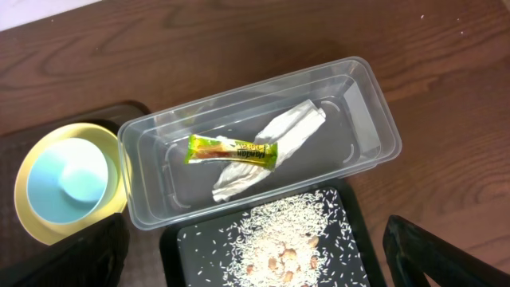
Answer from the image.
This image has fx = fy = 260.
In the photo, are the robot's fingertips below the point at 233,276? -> no
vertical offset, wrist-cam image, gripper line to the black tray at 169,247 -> down: 22.2 centimetres
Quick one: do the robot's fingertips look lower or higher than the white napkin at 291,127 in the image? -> lower
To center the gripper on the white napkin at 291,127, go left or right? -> right
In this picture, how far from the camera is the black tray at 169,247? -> 37.3 centimetres
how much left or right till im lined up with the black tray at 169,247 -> left: 12.2 centimetres
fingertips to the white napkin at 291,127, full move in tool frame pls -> right: 5.4 centimetres, down: 6.7 centimetres, forward: 28.2 centimetres
